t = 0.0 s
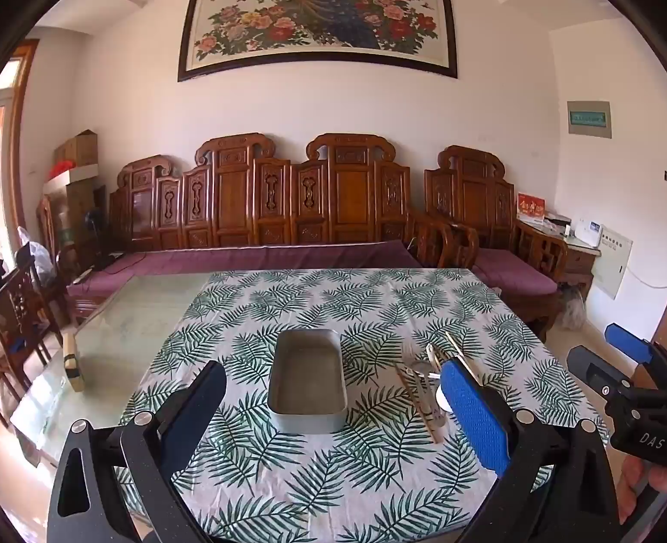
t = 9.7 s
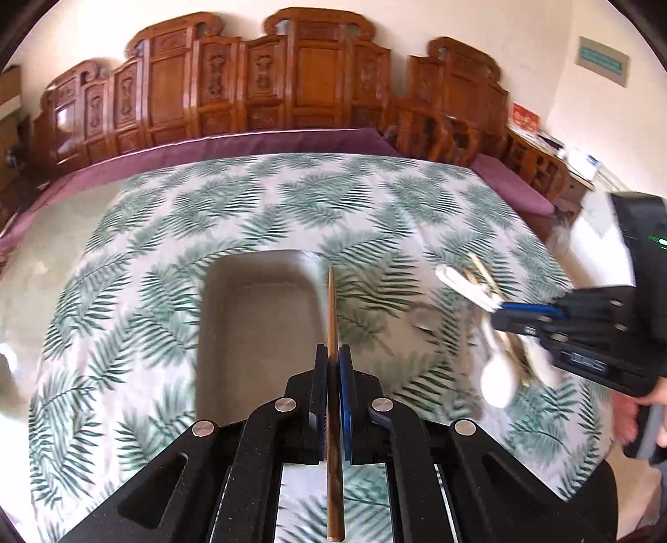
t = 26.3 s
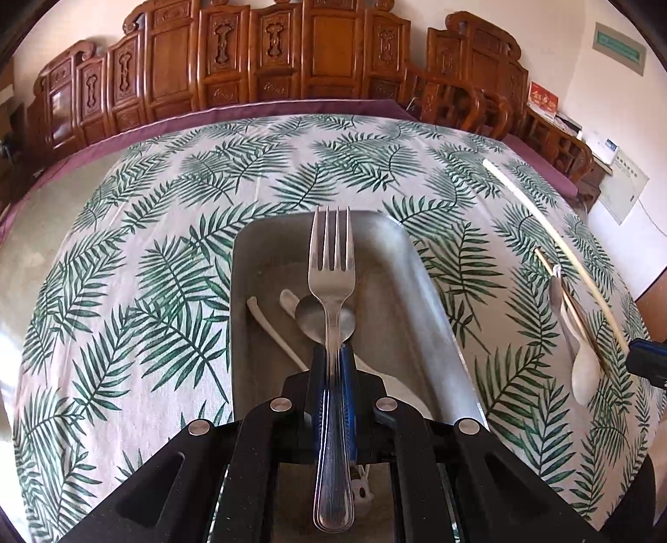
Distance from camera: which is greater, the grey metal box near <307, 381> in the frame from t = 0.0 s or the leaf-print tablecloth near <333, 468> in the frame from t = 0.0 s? The grey metal box
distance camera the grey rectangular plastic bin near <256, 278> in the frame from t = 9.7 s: 0.301 m
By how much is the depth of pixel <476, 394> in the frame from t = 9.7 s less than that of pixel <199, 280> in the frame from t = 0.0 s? 0.605 m
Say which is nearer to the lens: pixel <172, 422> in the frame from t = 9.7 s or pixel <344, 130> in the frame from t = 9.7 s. Pixel <172, 422> in the frame from t = 9.7 s
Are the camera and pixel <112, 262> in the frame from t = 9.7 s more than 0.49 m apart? No
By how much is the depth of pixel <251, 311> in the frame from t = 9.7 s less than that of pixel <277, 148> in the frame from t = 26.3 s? 0.094 m
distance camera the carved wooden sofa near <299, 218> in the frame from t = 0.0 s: 1.514 m
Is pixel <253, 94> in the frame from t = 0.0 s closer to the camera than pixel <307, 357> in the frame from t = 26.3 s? No
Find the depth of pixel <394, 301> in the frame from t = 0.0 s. 0.734 m
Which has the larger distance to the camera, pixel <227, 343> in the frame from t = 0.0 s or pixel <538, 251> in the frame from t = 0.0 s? Pixel <538, 251> in the frame from t = 0.0 s
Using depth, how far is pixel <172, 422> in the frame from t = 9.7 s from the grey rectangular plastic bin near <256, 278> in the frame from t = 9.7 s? 0.186 m
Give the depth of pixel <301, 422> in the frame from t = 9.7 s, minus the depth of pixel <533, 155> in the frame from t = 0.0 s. -1.376 m
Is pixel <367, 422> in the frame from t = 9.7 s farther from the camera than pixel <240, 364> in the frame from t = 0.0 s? No
